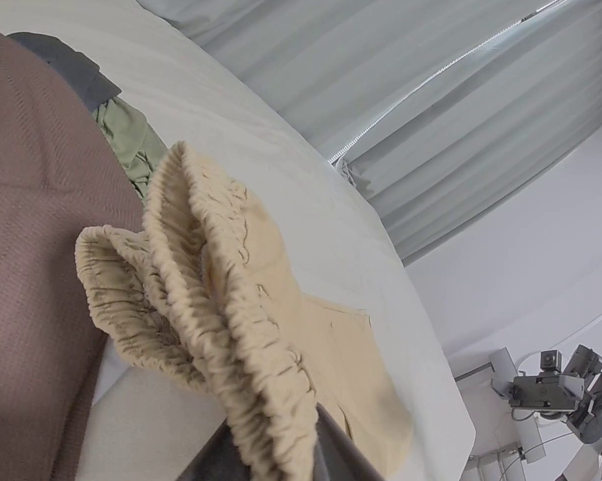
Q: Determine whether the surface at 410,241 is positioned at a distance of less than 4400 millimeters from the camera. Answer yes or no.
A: yes
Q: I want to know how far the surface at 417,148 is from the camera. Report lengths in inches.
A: Relative to the camera, the surface at 417,148 sits at a depth of 56.5 inches.
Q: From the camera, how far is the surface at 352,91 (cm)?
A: Measured from the camera, the surface at 352,91 is 116.0 centimeters away.
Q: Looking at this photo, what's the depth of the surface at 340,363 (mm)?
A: Relative to the camera, the surface at 340,363 sits at a depth of 312 millimeters.
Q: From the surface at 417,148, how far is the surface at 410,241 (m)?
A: In the real scene, the surface at 417,148 and the surface at 410,241 are separated by 0.868 meters, point to point.
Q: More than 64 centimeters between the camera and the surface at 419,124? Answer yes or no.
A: yes
